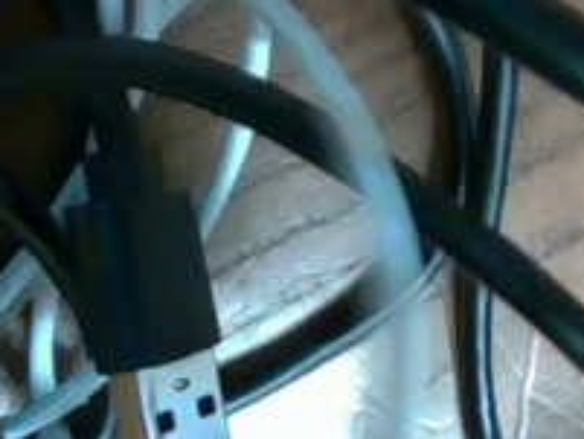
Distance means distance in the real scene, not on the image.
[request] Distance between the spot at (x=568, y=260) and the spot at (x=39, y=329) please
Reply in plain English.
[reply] distance from the spot at (x=568, y=260) to the spot at (x=39, y=329) is roughly 7.8 centimetres
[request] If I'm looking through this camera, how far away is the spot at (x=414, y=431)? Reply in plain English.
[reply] From the viewpoint of this photo, the spot at (x=414, y=431) is 14.4 centimetres away.
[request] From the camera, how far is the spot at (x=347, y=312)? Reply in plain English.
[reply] The camera sees the spot at (x=347, y=312) at a depth of 13.6 centimetres.
